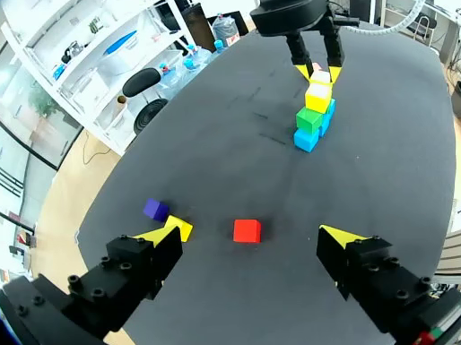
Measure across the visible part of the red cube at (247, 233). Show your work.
Actual size ~ 3.1 cm
Edge pixels: (247, 219), (247, 243)
Size in the image = 243 - 219 = 24 px
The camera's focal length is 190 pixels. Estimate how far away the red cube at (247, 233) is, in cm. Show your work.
Depth = focal length * actual size / size in the image = 190 * 3.1 / 24 = 24.5 cm
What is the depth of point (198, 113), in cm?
40.5
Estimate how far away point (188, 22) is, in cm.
139.6
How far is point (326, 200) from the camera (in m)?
0.25
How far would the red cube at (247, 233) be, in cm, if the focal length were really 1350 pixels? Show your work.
Depth = focal length * actual size / size in the image = 1350 * 3.1 / 24 = 174.4 cm
